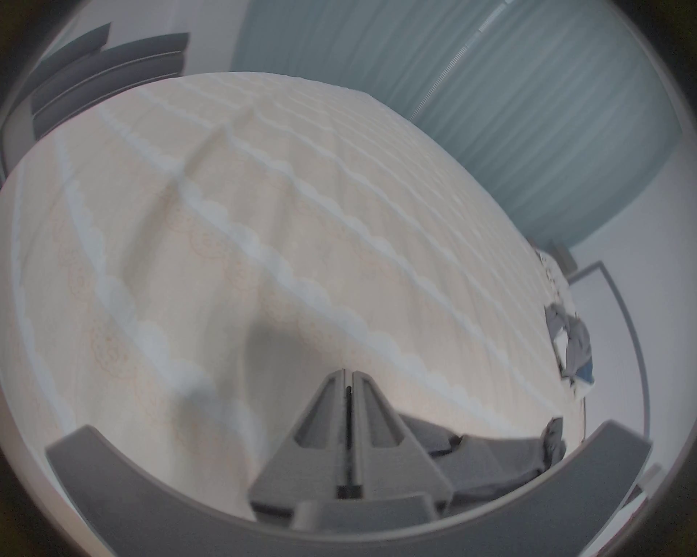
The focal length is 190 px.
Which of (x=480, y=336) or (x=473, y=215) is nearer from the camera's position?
(x=480, y=336)

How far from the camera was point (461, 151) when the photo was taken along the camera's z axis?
3.367ft

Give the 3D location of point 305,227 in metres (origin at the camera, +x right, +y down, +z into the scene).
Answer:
(-0.031, -0.038, 0.134)

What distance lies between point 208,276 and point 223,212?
4.8cm

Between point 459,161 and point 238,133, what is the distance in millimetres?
1464

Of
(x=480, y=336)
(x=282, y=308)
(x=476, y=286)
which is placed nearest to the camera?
(x=282, y=308)

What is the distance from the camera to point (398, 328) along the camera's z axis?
130 millimetres

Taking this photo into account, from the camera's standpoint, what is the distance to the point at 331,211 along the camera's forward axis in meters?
0.15

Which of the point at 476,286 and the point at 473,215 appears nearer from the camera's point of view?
the point at 476,286

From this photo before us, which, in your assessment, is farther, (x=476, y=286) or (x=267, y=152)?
(x=476, y=286)

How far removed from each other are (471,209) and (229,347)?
52.1 cm

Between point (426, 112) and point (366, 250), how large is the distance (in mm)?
1420

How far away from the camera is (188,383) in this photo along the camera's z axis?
6.1cm

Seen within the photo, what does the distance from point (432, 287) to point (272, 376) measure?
0.15m

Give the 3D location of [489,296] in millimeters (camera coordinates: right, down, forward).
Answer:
(201, 25, 229)

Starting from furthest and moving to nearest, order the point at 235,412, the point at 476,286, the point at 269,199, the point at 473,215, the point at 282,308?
the point at 473,215 > the point at 476,286 > the point at 269,199 > the point at 282,308 > the point at 235,412

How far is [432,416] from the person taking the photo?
10.8 cm

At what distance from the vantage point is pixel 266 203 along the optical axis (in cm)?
12.7

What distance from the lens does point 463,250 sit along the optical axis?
0.818 feet

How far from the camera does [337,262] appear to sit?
13.3cm

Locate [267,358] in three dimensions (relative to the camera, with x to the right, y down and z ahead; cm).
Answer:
(-3.9, 4.0, 8.5)

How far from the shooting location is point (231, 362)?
7.5cm

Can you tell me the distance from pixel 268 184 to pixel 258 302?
0.326 feet
